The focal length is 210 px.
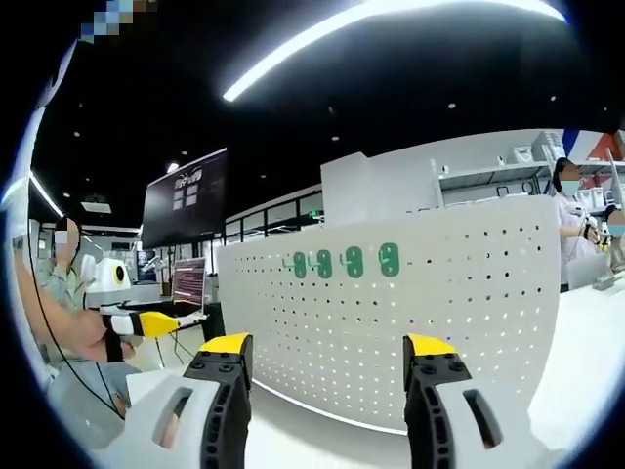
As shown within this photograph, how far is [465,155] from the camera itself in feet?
6.953

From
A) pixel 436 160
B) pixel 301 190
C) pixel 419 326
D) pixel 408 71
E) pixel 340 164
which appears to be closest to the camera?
pixel 419 326

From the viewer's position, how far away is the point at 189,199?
2.266 feet

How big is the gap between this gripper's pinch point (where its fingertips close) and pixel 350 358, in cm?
20.7

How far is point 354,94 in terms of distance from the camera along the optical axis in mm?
1855

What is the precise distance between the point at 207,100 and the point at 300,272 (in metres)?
2.383

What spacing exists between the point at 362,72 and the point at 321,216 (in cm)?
274.5

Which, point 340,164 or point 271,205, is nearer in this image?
point 340,164

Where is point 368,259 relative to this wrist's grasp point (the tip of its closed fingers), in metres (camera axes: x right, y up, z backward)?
(0.049, 0.030, -0.150)

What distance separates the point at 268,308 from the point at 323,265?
16.8 cm

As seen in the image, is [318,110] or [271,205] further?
[271,205]

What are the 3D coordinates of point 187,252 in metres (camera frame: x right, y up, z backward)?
(-2.684, -0.230, -3.403)

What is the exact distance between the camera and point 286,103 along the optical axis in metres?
1.957

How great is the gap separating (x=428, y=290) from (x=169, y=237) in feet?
3.051

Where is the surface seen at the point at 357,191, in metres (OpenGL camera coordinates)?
(0.480, 0.711, -2.876)

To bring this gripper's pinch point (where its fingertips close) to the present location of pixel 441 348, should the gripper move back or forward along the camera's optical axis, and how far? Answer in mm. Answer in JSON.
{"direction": "back", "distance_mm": 47}

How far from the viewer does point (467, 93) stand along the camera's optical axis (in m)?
1.467

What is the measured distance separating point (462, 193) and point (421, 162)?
2.363 ft

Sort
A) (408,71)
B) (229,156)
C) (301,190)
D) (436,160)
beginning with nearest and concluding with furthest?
(229,156), (408,71), (436,160), (301,190)

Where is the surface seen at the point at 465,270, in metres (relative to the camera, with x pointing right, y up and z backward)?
(0.169, -0.035, -0.205)

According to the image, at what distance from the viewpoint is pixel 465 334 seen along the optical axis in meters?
0.197

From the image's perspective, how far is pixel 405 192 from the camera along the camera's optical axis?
2609 millimetres

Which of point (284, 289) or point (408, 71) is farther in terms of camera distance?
point (408, 71)

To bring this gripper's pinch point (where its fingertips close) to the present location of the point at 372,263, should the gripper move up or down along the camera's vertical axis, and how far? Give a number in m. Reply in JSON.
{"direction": "up", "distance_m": 0.025}

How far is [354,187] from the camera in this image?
2906mm

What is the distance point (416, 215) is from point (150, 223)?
108.4 centimetres

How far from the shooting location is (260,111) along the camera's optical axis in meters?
2.029
